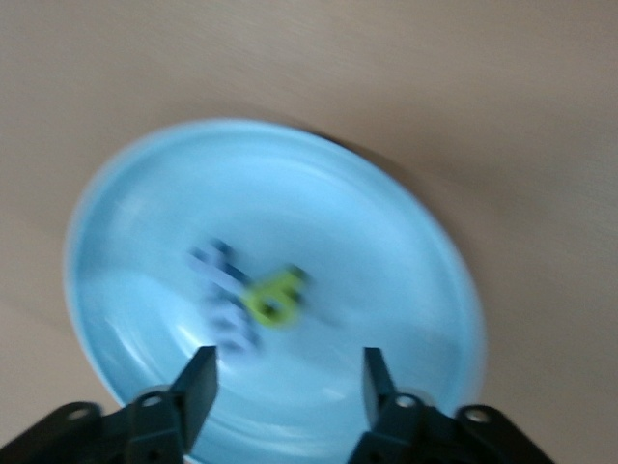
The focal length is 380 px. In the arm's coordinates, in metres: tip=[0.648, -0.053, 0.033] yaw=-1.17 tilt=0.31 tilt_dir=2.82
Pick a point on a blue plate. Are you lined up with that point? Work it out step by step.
Blue plate: pixel (275, 190)
Spot straight below the gripper: (303, 339)
Error right in the picture ≈ -0.011 m
Error up in the picture ≈ 0.077 m
Picture right, in the arm's axes = (cos(yaw), sin(yaw)) = (cos(-1.17), sin(-1.17)) = (0.390, -0.921)
Picture up, in the arm's axes = (-sin(yaw), cos(yaw)) = (0.921, 0.390)
Move = error right · picture right + error up · picture up = -0.011 · (0.390, -0.921) + 0.077 · (0.921, 0.390) = (0.067, 0.040) m
Target = tip + move = (0.648, -0.053) + (0.067, 0.040) = (0.715, -0.013) m
Distance to move = √(0.067² + 0.040²) = 0.078 m
Lined up (within 0.02 m)? 0.078 ≥ 0.02, so no
